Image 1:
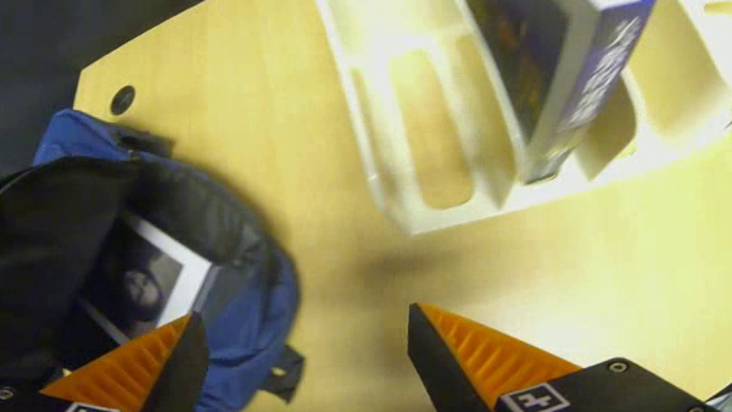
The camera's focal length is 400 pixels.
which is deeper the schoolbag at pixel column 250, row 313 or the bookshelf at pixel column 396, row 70 bookshelf
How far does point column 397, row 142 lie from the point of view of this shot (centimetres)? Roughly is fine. 35
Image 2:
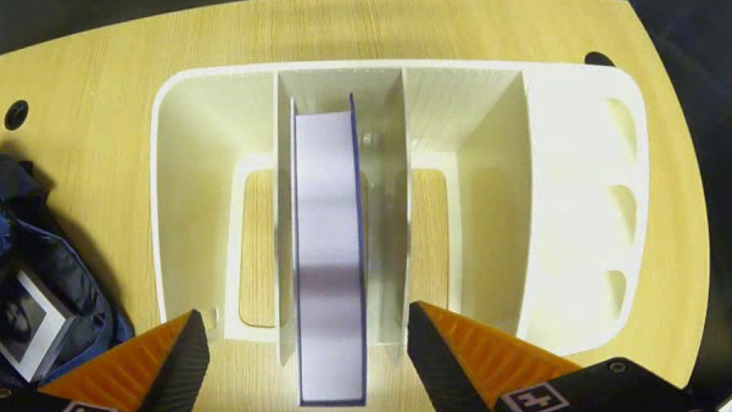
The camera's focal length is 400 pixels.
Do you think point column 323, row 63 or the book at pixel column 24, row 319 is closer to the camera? point column 323, row 63
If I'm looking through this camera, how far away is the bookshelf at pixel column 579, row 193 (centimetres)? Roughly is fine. 23
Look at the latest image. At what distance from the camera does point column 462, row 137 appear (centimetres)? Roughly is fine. 34
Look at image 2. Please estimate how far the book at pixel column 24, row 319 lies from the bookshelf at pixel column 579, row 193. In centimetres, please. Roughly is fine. 56
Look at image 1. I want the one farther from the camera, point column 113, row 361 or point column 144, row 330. point column 144, row 330
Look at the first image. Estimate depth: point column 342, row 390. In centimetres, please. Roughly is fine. 32
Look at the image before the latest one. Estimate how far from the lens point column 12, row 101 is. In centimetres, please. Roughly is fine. 44
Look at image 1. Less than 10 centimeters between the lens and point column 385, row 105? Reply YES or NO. NO.
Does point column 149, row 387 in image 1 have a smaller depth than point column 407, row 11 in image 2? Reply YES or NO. YES.
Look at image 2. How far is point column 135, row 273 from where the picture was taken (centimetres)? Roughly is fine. 38
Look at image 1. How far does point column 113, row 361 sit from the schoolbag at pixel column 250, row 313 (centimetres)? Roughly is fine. 22
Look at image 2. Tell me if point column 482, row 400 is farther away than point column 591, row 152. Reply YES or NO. NO.
